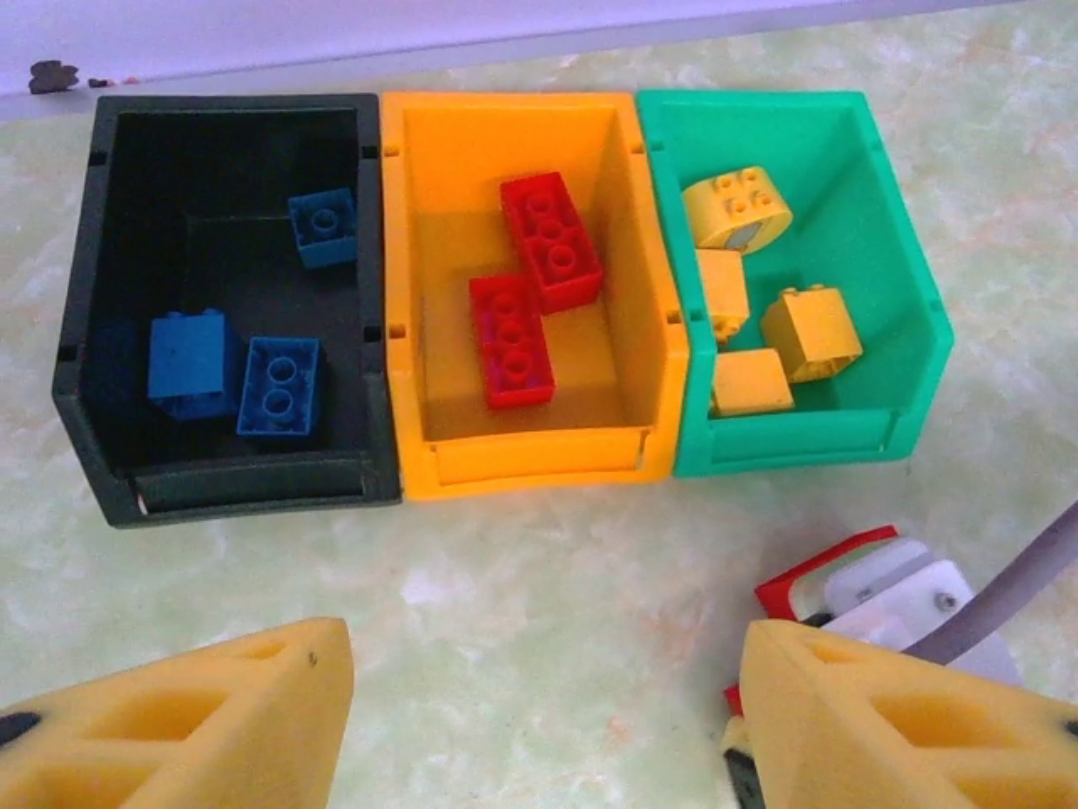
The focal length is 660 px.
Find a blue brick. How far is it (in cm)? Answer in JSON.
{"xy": [278, 408], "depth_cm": 30.8}
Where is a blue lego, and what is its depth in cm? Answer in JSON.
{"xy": [324, 218], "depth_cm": 34.0}
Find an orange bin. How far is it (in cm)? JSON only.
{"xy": [450, 144], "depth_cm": 32.1}
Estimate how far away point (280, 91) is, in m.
0.407
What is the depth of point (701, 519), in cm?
32.8
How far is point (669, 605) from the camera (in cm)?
31.2
